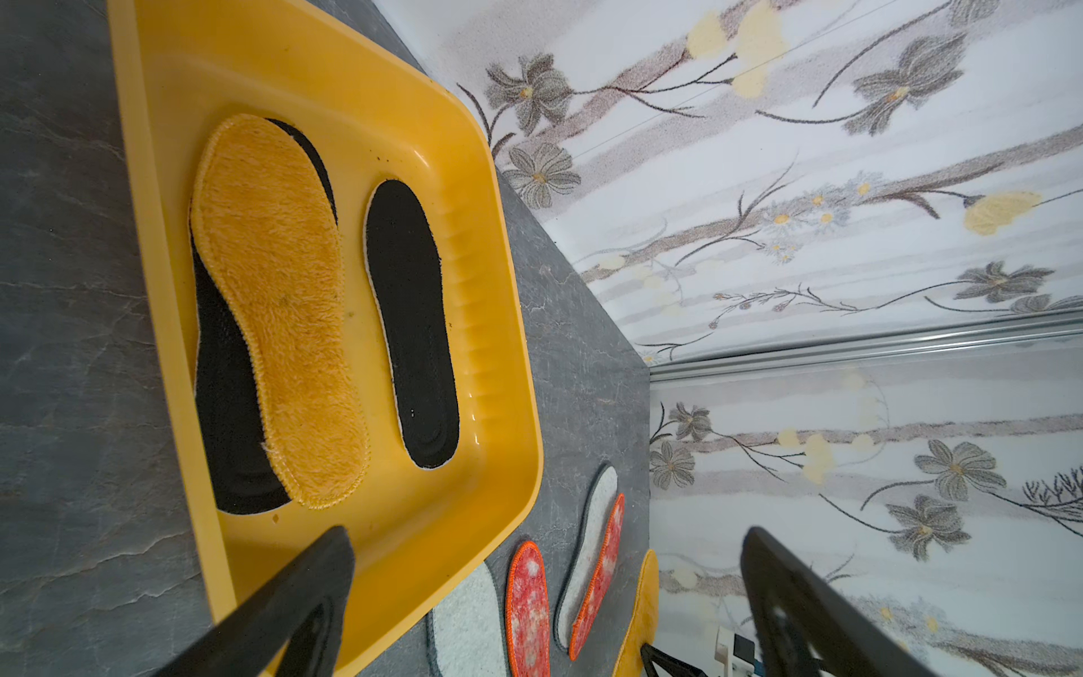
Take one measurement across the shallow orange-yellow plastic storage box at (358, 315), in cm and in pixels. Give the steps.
Actual size: about 24.2 cm
Edge pixels: (158, 350), (515, 289)
Size in pixels = sqrt((515 - 158)^2 + (350 - 289)^2) = 362 px
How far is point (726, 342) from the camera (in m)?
0.876
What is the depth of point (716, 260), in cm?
66.6
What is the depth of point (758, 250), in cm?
63.9
